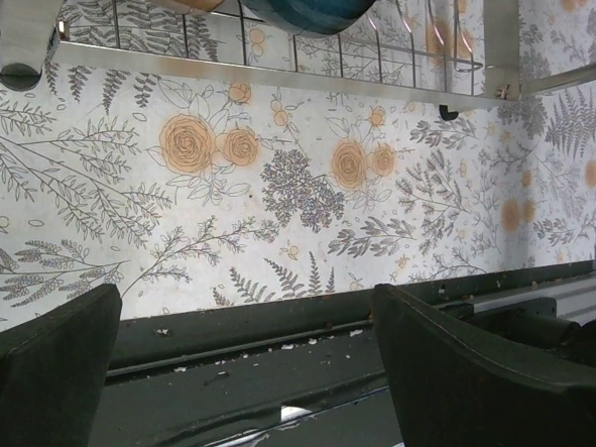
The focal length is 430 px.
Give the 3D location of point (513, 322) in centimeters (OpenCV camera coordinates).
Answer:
(24.1, 11.2, 51.0)

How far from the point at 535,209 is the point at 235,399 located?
447 mm

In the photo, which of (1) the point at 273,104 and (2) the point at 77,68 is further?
(1) the point at 273,104

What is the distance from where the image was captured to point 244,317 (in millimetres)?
320

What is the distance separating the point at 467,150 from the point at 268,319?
0.942ft

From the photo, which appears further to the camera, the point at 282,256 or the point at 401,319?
the point at 282,256

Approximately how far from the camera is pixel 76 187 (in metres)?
0.24

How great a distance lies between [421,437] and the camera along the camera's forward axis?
11.0cm

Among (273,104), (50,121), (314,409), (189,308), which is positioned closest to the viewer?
(50,121)

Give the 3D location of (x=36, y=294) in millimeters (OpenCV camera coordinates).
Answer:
(-149, 40, 231)

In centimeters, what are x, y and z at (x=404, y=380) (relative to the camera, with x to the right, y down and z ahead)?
(2.9, 4.3, 12.1)

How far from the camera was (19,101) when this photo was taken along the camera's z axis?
0.23m

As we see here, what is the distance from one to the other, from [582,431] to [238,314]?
0.27m

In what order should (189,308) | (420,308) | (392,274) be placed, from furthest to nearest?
(392,274) > (189,308) > (420,308)

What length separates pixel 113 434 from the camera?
0.26 meters

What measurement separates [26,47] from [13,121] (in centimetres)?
5.8

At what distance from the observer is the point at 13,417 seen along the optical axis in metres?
0.08

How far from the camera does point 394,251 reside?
412 millimetres

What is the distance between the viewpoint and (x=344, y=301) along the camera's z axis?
38.1cm

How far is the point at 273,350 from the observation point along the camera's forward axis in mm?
331

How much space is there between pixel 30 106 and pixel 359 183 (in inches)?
10.03

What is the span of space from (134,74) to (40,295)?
145mm

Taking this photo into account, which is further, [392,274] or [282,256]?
[392,274]
